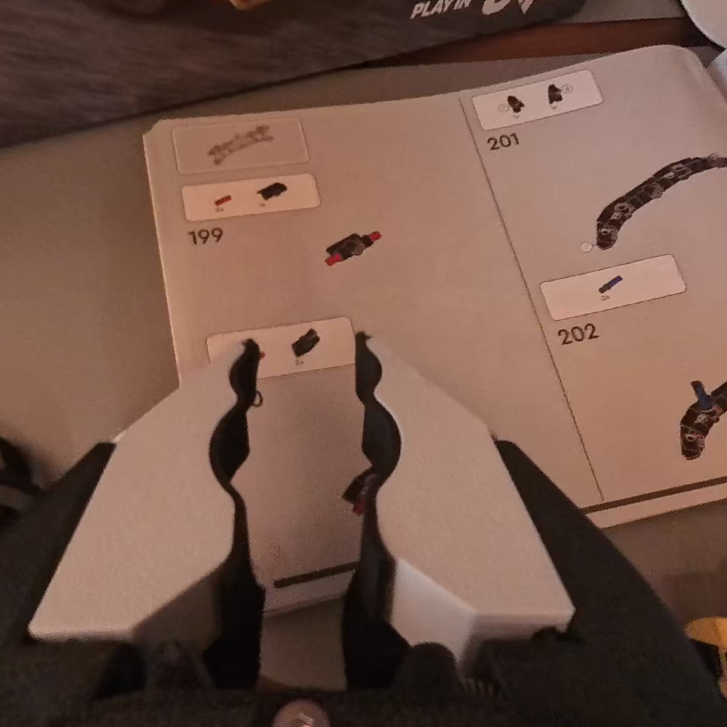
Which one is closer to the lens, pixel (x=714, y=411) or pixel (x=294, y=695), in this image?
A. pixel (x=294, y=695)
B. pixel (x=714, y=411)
A.
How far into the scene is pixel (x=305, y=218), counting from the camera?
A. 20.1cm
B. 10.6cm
A.
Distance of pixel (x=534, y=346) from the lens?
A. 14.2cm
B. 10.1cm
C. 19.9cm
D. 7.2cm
C.
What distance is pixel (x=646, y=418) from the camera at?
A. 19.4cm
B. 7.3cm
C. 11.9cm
A.
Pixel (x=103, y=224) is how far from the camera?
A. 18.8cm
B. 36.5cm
A.
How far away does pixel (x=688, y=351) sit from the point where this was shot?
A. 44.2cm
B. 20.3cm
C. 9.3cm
B.
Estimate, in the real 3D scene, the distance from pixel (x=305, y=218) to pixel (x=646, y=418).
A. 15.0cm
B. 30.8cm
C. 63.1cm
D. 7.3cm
A.
